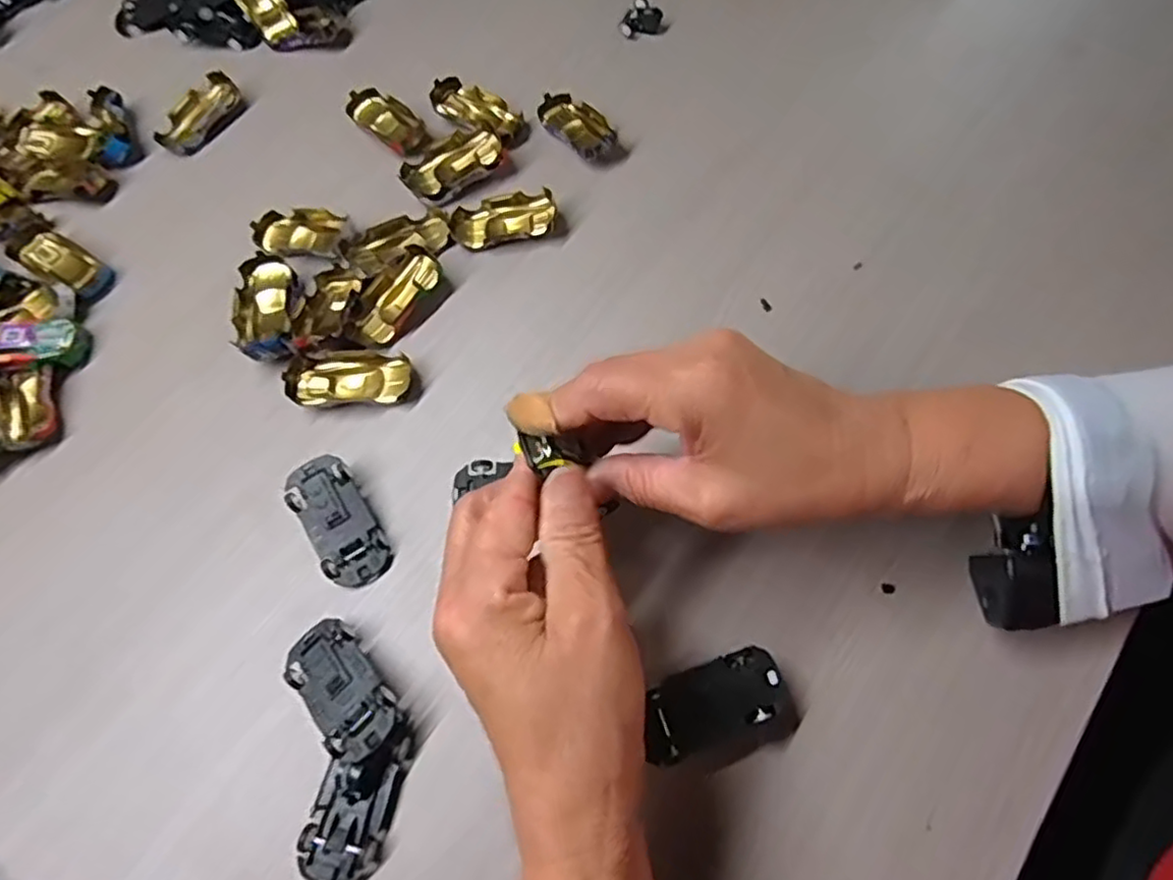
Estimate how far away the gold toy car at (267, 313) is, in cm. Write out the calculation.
Endpoints: (277, 256), (258, 361)
True size ≈ 6.0 cm
Size in the image = √((277 - 258)² + (361 - 256)²) = 107 px
Focal length ≈ 680 px
Depth = focal length × true size / size in the image = 680 × 6.0 / 107 = 38.1 cm
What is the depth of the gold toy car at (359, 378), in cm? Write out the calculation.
Endpoints: (282, 381), (418, 376)
True size ≈ 7.4 cm
Size in the image = √((418 - 282)² + (381 - 376)²) = 136 px
Depth = focal length × true size / size in the image = 680 × 7.4 / 136 = 37.0 cm
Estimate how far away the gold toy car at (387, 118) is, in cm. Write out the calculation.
Endpoints: (350, 92), (426, 146)
True size ≈ 6.2 cm
Size in the image = √((426 - 350)² + (146 - 92)²) = 93 px
Depth = focal length × true size / size in the image = 680 × 6.2 / 93 = 45.3 cm
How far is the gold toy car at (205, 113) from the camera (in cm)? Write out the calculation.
Endpoints: (163, 148), (235, 84)
True size ≈ 6.7 cm
Size in the image = √((235 - 163)² + (148 - 84)²) = 96 px
Depth = focal length × true size / size in the image = 680 × 6.7 / 96 = 47.5 cm
